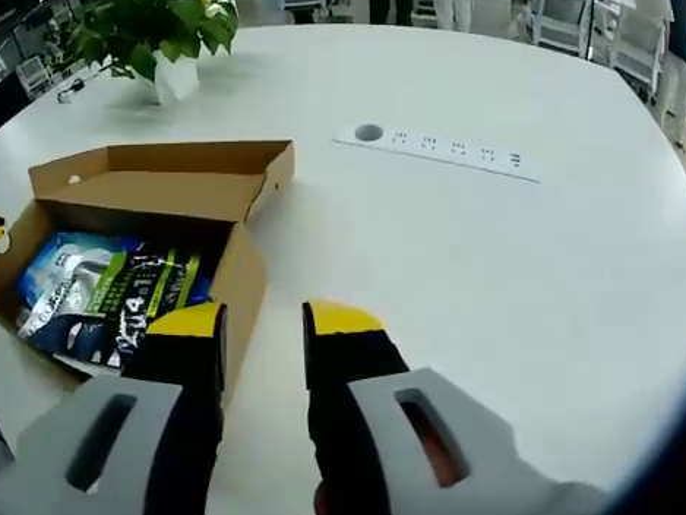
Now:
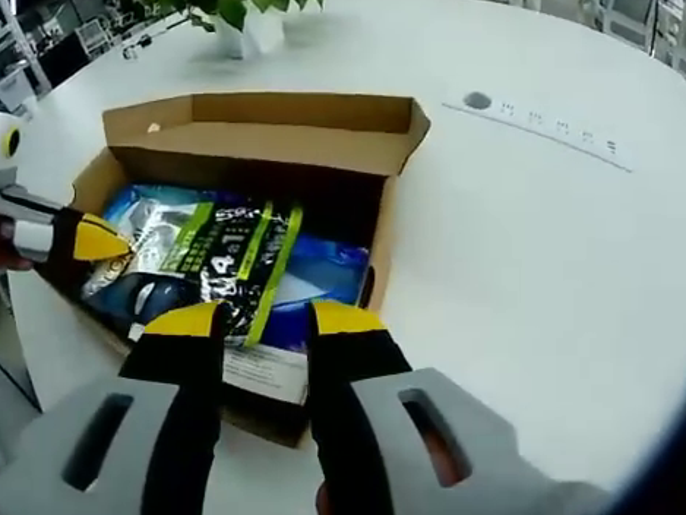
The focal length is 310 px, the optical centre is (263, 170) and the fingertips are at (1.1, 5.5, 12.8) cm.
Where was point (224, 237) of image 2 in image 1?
[135, 282]
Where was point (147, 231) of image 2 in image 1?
[71, 278]
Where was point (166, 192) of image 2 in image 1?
[83, 238]
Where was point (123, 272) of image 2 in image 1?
[55, 314]
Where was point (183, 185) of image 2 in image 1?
[97, 231]
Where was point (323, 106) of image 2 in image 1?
[216, 153]
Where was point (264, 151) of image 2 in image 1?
[153, 202]
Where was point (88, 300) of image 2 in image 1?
[30, 338]
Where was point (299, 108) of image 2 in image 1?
[196, 157]
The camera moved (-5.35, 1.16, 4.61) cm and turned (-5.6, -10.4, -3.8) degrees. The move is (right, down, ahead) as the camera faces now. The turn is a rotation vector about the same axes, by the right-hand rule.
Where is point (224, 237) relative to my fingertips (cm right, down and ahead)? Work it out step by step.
Same point in image 1: (135, 282)
Lens distortion: too large to triangulate
Estimated depth ≈ 21.1 cm
Right of the camera = (x - centre x) × depth / focal length = (224 - 263) × 21.1 / 310 = -2.7 cm
Down from the camera = (y - centre y) × depth / focal length = (237 - 170) × 21.1 / 310 = 4.6 cm
From the fingertips = (right, down, depth) - fingertips = (-2.7, 4.6, 21.1) - (1.1, 5.5, 12.8) = (-3.8, -0.9, 8.3) cm
Would closing now pinch that exact spot? no
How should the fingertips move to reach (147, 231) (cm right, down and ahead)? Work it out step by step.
Same point in image 1: (71, 278)
Lens distortion: too large to triangulate
Estimated depth ≈ 24.8 cm
Right of the camera ≈ -10.0 cm
Down from the camera ≈ 5.3 cm
From the fingertips = (right, down, depth) - fingertips = (-10.0, 5.3, 24.8) - (1.1, 5.5, 12.8) = (-11.1, -0.2, 12.0) cm
Would closing now pinch that exact spot? no
